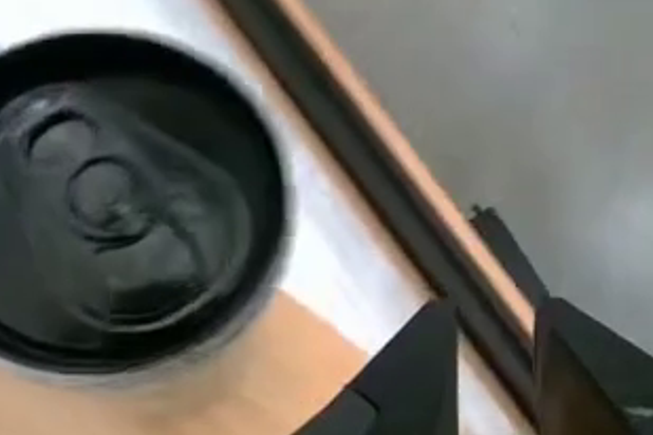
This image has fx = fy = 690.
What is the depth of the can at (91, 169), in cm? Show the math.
Real size: about 5.4 cm
Edge pixels: (84, 35), (104, 380)
Apparent size = sqrt((104 - 84)^2 + (380 - 35)^2) = 346 px
Depth = focal length * real size / apparent size = 690 * 5.4 / 346 = 10.8 cm
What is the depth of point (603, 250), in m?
1.335
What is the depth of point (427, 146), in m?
1.292
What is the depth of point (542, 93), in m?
1.399
